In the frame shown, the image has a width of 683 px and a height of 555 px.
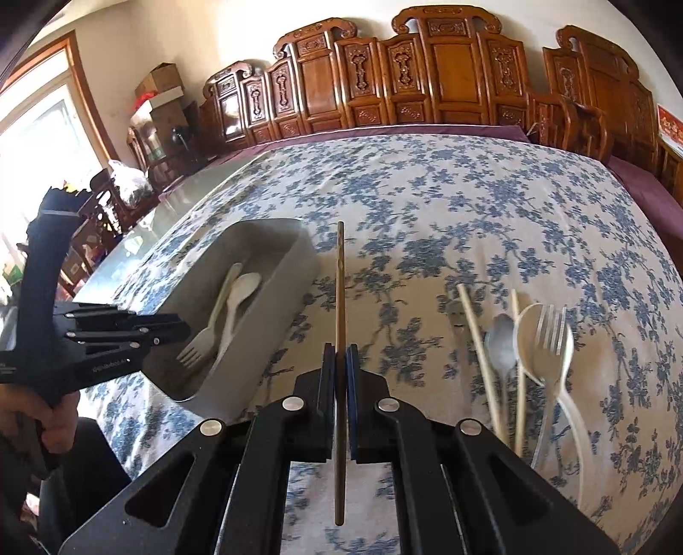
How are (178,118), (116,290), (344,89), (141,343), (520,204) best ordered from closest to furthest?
(141,343) → (520,204) → (116,290) → (344,89) → (178,118)

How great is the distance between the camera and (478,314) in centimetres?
20.1

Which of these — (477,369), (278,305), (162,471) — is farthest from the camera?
(278,305)

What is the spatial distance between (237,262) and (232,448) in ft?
0.935

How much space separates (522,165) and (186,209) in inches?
30.92

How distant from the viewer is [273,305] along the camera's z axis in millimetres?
216

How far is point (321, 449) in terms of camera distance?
0.066 meters

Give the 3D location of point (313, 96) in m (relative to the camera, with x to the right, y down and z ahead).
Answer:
(-0.145, -1.048, 1.158)

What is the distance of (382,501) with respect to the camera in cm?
12.5

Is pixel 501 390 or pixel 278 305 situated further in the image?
pixel 278 305

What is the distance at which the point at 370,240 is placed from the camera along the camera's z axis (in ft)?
0.990

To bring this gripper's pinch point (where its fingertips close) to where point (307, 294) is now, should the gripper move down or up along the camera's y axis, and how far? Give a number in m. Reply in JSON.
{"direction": "up", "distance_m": 0.030}

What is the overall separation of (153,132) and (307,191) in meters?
1.865

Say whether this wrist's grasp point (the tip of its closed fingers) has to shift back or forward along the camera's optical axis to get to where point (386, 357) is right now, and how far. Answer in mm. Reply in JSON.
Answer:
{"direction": "forward", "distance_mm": 69}

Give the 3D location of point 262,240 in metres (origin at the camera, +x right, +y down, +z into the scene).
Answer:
(-0.096, -0.059, 0.312)

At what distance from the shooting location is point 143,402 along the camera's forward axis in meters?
0.211

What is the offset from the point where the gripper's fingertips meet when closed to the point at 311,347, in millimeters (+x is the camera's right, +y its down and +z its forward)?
(-25, 14, 91)

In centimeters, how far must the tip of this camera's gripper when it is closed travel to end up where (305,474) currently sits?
9.7

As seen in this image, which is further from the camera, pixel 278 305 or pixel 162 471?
pixel 278 305

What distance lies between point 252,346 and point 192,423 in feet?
0.336

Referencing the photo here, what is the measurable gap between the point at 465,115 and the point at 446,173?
0.890 m

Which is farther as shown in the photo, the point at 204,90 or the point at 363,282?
the point at 204,90

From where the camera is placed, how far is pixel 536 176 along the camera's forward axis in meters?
0.330

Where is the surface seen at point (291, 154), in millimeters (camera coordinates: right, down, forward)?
(-133, -369, 650)

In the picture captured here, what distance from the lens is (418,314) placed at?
0.712ft

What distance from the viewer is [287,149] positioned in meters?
0.699

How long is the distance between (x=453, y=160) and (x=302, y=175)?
0.302m
